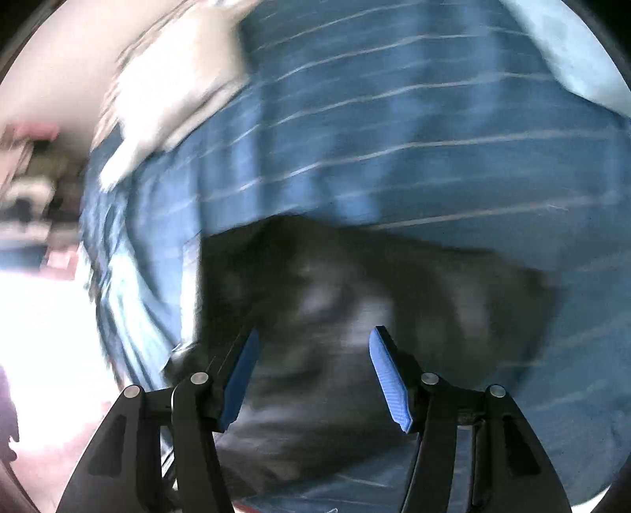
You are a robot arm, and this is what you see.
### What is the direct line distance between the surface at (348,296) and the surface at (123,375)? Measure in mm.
~593 mm

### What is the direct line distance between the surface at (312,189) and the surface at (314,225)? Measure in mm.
~31 mm

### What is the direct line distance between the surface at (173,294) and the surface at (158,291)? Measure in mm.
~44 mm

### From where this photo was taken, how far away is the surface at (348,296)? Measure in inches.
About 7.2 in from the camera.

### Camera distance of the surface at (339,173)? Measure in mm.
The surface at (339,173) sits about 189 mm away.

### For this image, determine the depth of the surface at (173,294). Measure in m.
Around 0.289 m.

